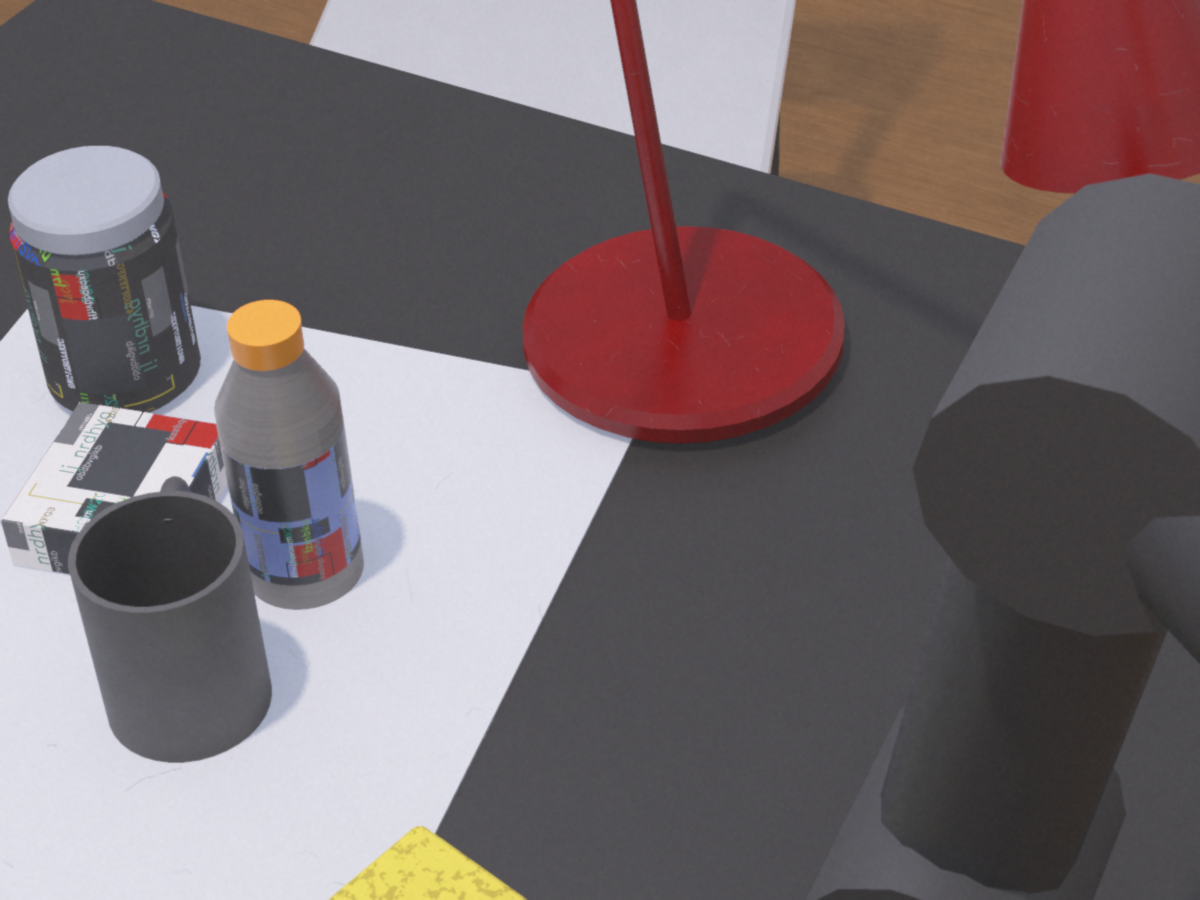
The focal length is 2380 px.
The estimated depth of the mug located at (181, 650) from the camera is 0.93 metres.
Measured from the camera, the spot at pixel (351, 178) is 1.29 metres away.
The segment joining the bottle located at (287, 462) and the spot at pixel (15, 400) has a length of 0.23 metres.
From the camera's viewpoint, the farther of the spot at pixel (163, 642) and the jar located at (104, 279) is the jar located at (104, 279).
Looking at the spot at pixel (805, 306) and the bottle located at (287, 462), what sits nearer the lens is the bottle located at (287, 462).
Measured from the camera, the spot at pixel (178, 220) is 1.26 metres away.
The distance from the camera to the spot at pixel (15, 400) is 1.15 metres.
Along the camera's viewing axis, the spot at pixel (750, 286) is 1.17 metres out.
